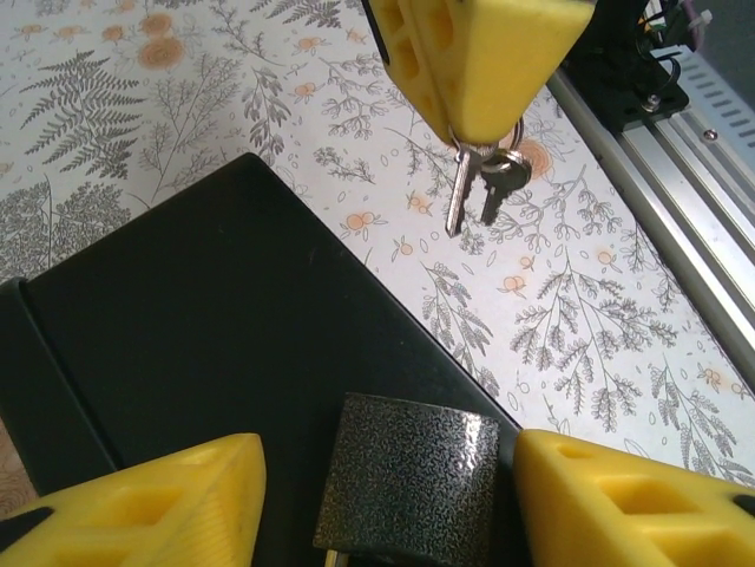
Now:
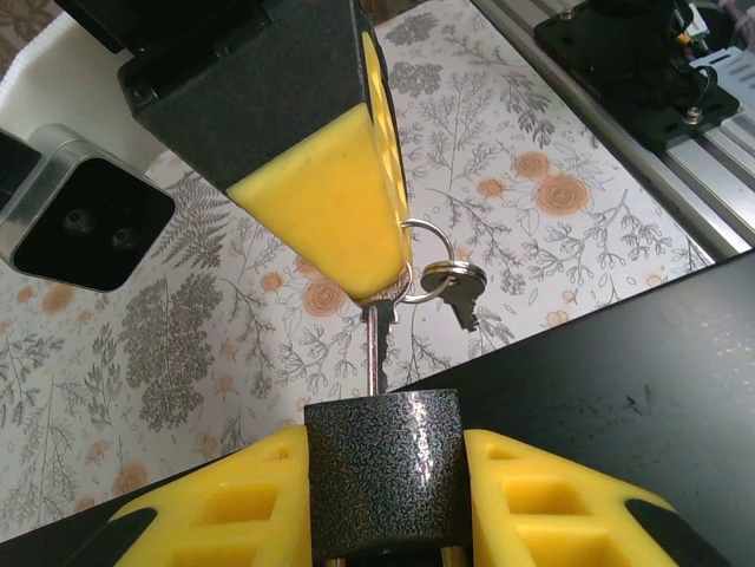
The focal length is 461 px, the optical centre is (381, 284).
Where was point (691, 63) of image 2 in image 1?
[651, 51]
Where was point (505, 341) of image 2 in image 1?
[461, 302]
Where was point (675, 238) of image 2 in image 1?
[625, 218]
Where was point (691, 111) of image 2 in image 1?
[651, 99]
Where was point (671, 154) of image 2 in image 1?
[626, 136]
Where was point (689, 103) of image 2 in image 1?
[649, 90]
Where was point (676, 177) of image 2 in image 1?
[628, 159]
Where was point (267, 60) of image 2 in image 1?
out of view
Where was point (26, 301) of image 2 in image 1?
out of view
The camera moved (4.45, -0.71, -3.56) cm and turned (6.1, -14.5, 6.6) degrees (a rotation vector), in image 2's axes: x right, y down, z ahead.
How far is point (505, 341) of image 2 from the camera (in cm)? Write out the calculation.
In image 1: (461, 302)
Lens distortion: small
With the camera's turn undone = (461, 302) rotated by (-6.1, 14.5, -6.6) degrees = (596, 338)
Shift in x = 596 - 505 = 91 px
Pixels from centre = 596 - 381 = 215 px
Depth = (focal length * move right - pixels from centre * move ahead) / shift = (461 * 4.45 - 215 * (-3.56)) / 91 = (2051.45 - (-765.4)) / 91 = 2816.85 / 91 = 31.0 cm
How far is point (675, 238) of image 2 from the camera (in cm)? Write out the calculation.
In image 1: (625, 218)
Lens distortion: small
With the camera's turn undone = (625, 218) rotated by (-6.1, 14.5, -6.6) degrees = (787, 220)
Shift in x = 787 - 675 = 112 px
Pixels from centre = 787 - 381 = 406 px
Depth = (focal length * move right - pixels from centre * move ahead) / shift = (461 * 4.45 - 406 * (-3.56)) / 112 = (2051.45 - (-1445.36)) / 112 = 3496.81 / 112 = 31.2 cm
